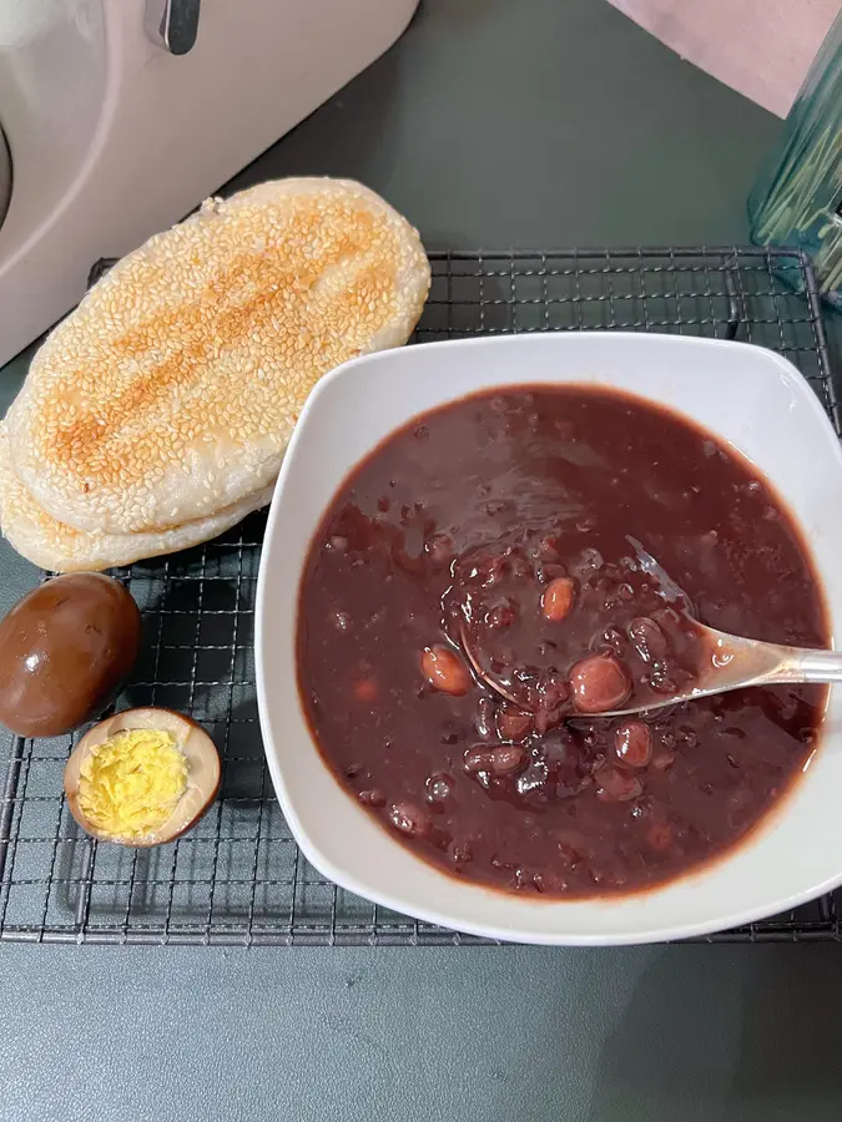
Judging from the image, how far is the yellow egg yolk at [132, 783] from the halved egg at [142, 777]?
About 0.004 metres, straight-line.
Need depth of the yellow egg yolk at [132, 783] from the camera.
Close to 0.366 metres.
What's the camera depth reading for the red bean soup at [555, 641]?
About 0.343 metres.
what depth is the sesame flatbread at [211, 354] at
0.379 metres or so.
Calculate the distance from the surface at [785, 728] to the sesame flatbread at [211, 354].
I'd say 0.205 metres.
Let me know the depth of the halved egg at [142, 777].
Approximately 0.365 metres.
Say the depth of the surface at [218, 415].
Looks like 0.377 metres.
